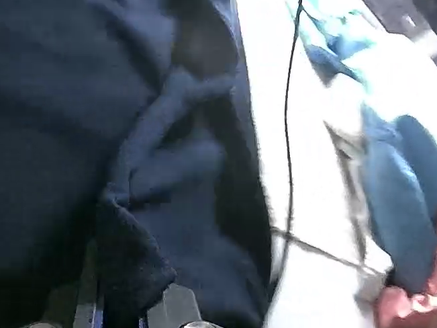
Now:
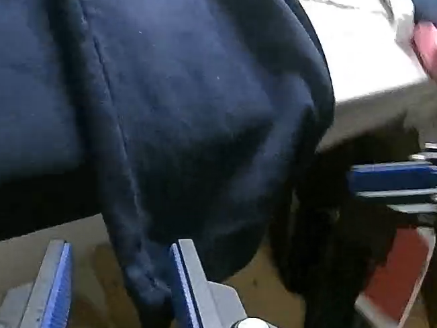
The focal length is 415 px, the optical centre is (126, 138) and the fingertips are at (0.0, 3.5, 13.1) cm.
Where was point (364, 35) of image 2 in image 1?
[322, 282]
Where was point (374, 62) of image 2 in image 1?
[323, 311]
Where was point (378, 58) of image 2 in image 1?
[328, 309]
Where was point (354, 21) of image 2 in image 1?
[317, 266]
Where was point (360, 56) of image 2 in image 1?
[310, 300]
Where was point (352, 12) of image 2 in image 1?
[318, 256]
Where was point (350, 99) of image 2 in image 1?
out of view
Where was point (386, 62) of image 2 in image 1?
[335, 315]
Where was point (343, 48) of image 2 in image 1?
[293, 287]
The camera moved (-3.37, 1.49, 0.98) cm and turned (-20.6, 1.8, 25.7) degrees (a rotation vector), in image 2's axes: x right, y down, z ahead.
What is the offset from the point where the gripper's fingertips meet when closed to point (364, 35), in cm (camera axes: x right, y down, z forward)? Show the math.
Same point in image 1: (322, 282)
Lens distortion: too large to triangulate
Estimated depth ≈ 26.0 cm
Right of the camera ≈ 17.3 cm
Down from the camera ≈ -7.5 cm
Offset = (right, down, depth) - fingertips = (17.3, -7.5, 26.0) - (0.0, 3.5, 13.1) = (17.3, -11.0, 12.9) cm
Between the fingers? no
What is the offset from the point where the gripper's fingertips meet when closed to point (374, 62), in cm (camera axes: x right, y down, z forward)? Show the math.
Same point in image 1: (323, 311)
Lens distortion: too large to triangulate
Estimated depth ≈ 25.3 cm
Right of the camera ≈ 17.6 cm
Down from the camera ≈ -5.4 cm
Offset = (right, down, depth) - fingertips = (17.6, -5.4, 25.3) - (0.0, 3.5, 13.1) = (17.6, -8.9, 12.2) cm
Between the fingers? no
